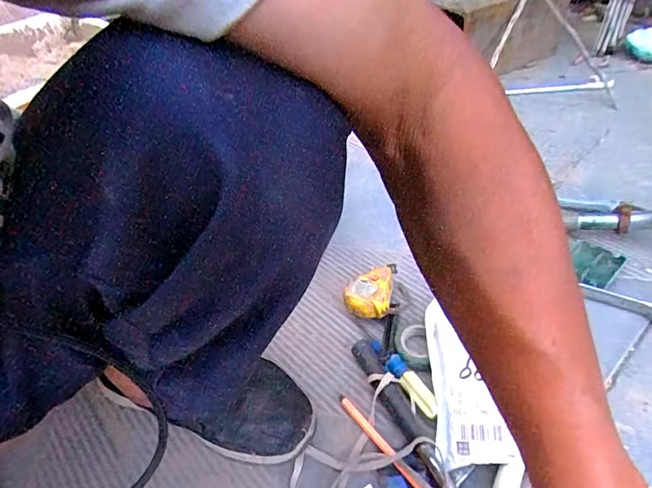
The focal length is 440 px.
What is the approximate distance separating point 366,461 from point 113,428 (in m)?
0.28

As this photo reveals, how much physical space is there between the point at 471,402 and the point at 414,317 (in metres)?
0.14

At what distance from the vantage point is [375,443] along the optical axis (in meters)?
0.43

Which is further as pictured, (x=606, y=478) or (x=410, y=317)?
(x=410, y=317)

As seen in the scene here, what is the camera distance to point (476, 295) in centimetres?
21.1

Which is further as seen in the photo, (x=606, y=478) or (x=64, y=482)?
(x=64, y=482)

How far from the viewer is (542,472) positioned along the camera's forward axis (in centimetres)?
20.6

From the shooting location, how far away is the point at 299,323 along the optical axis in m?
0.56

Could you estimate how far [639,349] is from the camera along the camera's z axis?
1.527 ft

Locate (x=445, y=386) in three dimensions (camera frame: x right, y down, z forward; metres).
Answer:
(0.122, 0.145, 0.446)

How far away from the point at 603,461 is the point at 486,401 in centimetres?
23.4

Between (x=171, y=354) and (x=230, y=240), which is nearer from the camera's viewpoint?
(x=230, y=240)

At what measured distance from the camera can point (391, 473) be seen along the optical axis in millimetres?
409

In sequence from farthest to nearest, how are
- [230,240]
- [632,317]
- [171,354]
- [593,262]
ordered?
1. [593,262]
2. [632,317]
3. [171,354]
4. [230,240]

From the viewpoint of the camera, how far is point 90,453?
1.533 feet

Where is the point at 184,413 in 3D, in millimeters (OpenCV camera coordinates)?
(-134, 160, 412)

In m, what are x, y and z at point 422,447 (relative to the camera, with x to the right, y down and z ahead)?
(0.090, 0.191, 0.410)

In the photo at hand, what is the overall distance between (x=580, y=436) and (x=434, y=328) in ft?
0.96

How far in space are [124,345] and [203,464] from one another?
0.581 ft

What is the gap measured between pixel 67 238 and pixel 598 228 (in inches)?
23.20

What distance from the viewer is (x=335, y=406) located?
1.574 ft

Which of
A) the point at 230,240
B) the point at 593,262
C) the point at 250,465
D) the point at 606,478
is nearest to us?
the point at 606,478

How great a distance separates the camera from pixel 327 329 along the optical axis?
1.805 feet
